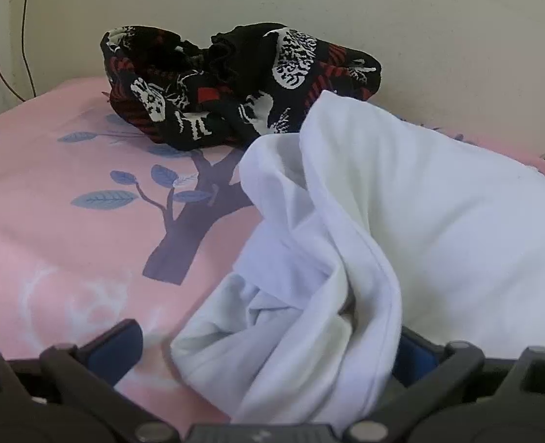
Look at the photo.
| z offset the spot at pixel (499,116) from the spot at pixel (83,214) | 249 mm |
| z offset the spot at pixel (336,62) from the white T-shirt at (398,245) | 225 mm |
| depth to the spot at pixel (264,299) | 152 mm |
